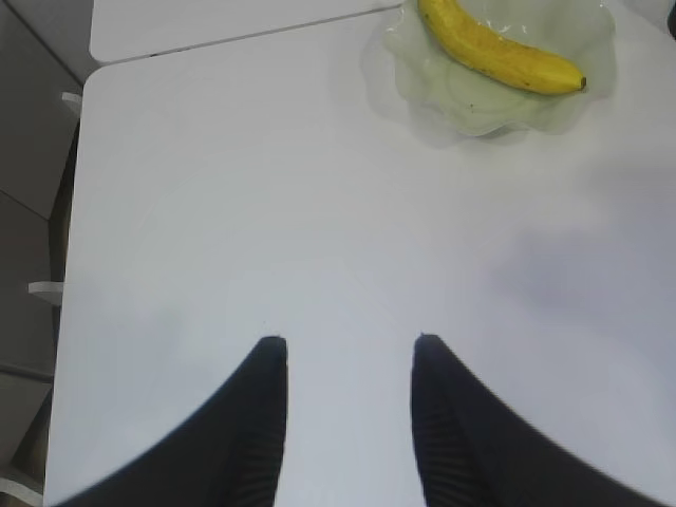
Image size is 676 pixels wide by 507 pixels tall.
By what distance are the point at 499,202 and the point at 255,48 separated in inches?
13.30

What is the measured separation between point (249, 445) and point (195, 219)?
1.557 feet

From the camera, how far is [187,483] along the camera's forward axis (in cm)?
6.5

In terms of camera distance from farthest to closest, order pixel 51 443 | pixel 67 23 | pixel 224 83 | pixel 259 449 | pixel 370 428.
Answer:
pixel 67 23
pixel 224 83
pixel 51 443
pixel 370 428
pixel 259 449

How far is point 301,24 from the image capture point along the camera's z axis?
0.623 m

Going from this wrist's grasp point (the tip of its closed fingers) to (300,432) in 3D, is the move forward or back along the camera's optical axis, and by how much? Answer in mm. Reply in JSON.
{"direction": "forward", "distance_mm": 315}

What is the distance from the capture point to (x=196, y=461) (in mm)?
71

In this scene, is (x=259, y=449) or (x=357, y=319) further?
(x=357, y=319)

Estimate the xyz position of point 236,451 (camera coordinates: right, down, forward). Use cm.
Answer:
(-1.4, 3.0, 7.4)

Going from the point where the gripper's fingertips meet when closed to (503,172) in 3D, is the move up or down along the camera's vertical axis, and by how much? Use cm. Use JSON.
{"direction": "up", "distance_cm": 9.3}

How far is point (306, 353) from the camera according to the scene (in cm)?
46.1

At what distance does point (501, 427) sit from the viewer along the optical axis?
3.17 inches

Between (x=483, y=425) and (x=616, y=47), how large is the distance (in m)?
0.584

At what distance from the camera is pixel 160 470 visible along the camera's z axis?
6.9 cm

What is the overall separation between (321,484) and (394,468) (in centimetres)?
6.0

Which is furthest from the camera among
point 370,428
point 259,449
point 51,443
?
point 51,443

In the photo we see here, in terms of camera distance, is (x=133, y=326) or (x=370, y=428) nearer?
(x=370, y=428)

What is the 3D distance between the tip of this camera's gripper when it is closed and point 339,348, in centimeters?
34.5

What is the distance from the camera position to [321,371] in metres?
0.453

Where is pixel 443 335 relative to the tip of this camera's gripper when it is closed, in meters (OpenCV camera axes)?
(0.088, 0.054, 0.330)

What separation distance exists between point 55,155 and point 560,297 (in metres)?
1.378

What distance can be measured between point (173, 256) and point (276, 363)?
445 millimetres

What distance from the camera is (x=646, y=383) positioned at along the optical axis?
1.356 feet

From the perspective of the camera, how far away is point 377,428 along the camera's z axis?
1.404 ft

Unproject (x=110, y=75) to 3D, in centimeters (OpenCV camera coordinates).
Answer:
(-27.5, -19.4, 63.3)

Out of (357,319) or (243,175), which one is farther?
(243,175)

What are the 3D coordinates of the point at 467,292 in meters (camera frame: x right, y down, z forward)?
(0.115, 0.050, 0.462)
